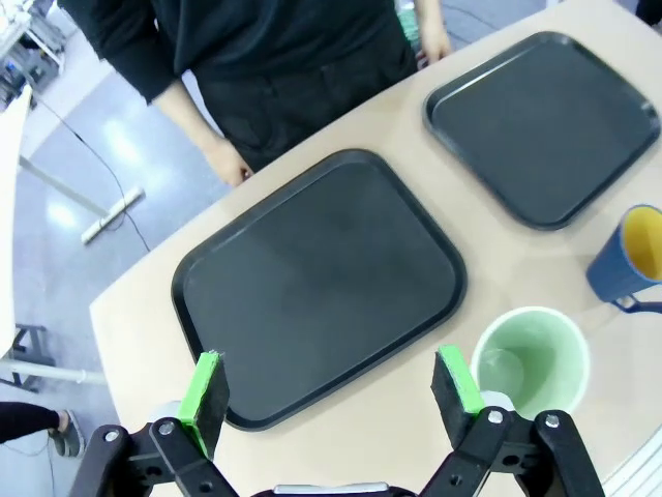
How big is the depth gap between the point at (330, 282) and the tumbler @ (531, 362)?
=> Depth difference is 12.4 centimetres.
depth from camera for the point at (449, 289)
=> Estimated at 40.8 centimetres.
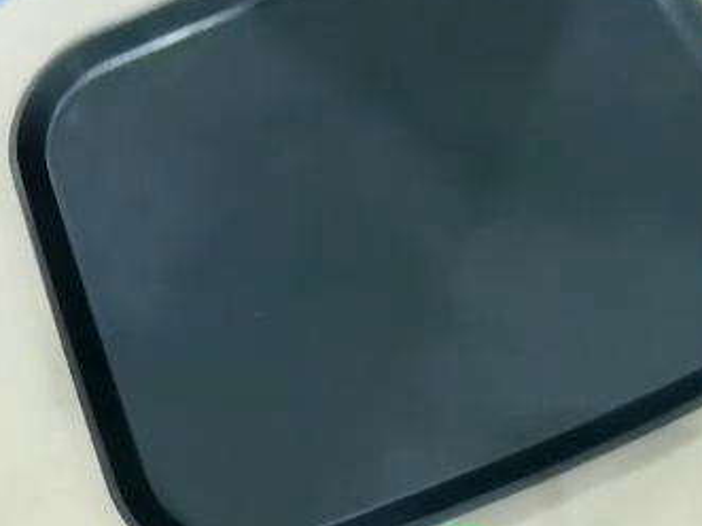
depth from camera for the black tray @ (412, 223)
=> Estimated at 32.8 centimetres.
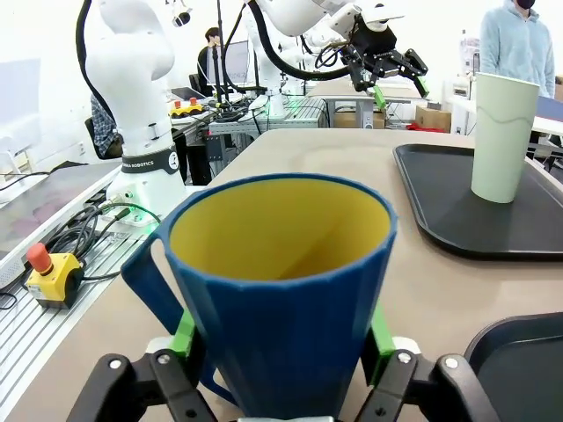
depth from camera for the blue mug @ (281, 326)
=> Estimated at 7.6 centimetres.
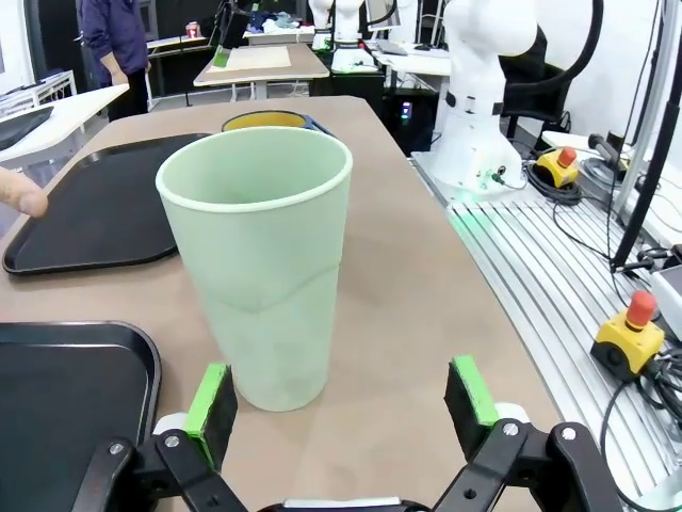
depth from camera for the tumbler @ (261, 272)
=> Estimated at 14.9 centimetres.
